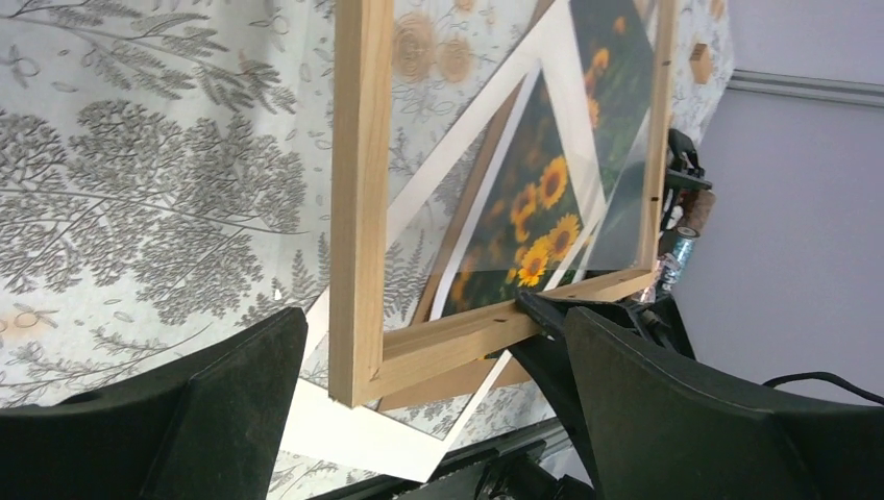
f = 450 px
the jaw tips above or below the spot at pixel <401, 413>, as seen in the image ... above
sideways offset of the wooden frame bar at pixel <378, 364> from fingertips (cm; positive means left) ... 2.4
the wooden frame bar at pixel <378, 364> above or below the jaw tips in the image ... below
